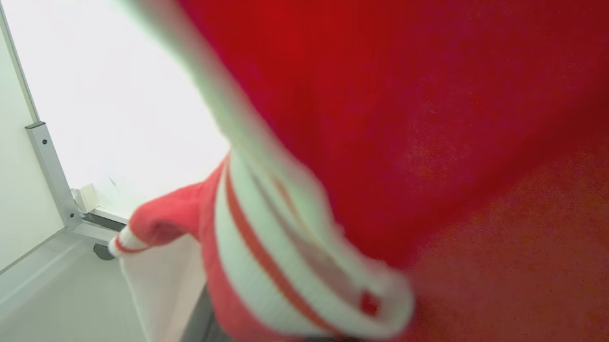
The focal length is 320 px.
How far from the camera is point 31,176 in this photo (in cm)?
72.0

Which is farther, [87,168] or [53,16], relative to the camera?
[87,168]

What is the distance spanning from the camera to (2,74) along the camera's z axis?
0.643 meters

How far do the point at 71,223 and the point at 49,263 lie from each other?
123mm

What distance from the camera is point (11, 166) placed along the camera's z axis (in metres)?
0.678

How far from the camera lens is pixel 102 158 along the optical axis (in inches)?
32.08

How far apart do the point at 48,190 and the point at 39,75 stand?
0.288 m

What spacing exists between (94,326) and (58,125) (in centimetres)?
53.6

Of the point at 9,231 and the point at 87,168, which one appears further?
the point at 87,168

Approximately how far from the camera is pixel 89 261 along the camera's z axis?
0.804 metres

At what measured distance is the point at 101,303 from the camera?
0.688 metres

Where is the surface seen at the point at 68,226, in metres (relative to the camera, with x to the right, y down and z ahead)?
(-0.642, 0.152, 0.811)

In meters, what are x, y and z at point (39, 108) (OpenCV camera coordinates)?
(-0.657, -0.158, 0.740)

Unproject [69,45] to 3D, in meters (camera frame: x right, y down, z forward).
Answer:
(-0.548, -0.294, 0.703)

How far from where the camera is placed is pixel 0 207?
2.174ft

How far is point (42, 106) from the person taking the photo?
75.0 cm

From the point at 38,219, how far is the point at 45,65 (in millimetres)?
385

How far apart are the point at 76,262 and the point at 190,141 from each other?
1.623ft

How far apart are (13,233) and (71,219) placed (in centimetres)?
13.3

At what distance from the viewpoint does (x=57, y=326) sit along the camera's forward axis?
632 mm
